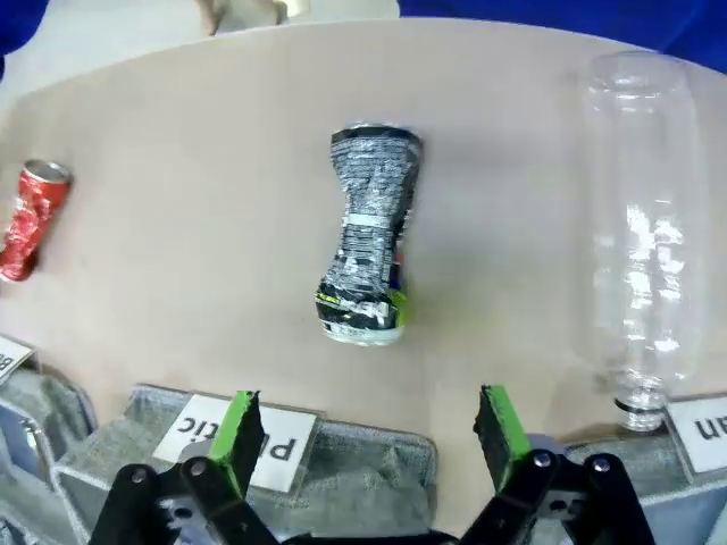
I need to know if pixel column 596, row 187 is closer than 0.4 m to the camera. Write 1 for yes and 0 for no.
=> 1
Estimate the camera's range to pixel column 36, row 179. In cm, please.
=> 27.6 cm
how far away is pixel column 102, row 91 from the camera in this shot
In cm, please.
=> 30.1 cm
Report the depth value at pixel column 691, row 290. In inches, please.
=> 9.5 in
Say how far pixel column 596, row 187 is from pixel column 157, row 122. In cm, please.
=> 34.6 cm
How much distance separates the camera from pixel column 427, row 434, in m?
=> 0.293 m
